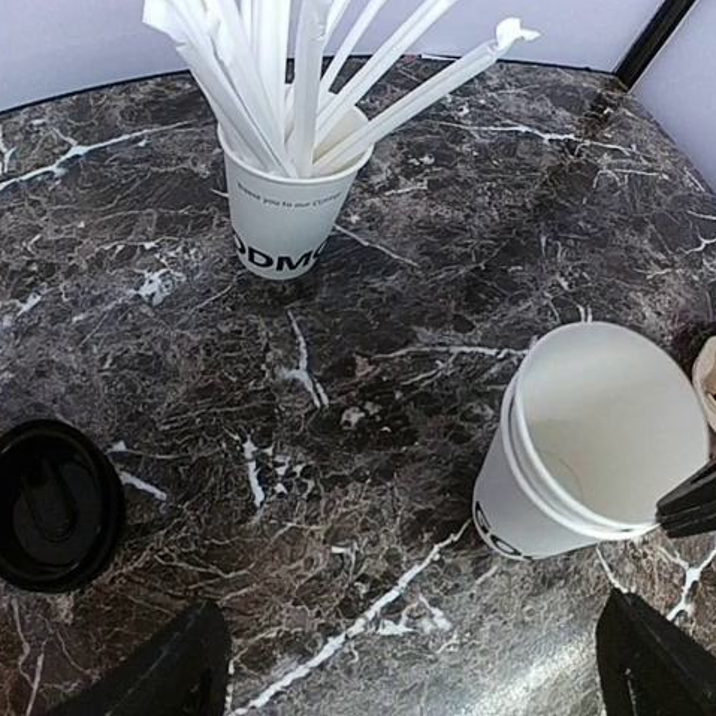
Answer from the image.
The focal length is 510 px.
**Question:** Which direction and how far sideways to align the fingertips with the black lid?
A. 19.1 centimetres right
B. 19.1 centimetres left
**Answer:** B. 19.1 centimetres left

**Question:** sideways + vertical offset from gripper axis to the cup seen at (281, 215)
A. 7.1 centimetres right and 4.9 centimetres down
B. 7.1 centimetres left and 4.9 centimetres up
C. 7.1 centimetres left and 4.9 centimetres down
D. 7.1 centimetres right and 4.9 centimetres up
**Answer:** B. 7.1 centimetres left and 4.9 centimetres up

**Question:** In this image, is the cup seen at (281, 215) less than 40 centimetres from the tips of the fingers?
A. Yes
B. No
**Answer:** A. Yes

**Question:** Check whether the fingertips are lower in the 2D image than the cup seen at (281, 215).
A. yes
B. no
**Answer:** A. yes

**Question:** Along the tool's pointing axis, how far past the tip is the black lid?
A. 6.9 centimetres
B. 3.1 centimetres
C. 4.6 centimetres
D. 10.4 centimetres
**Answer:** D. 10.4 centimetres

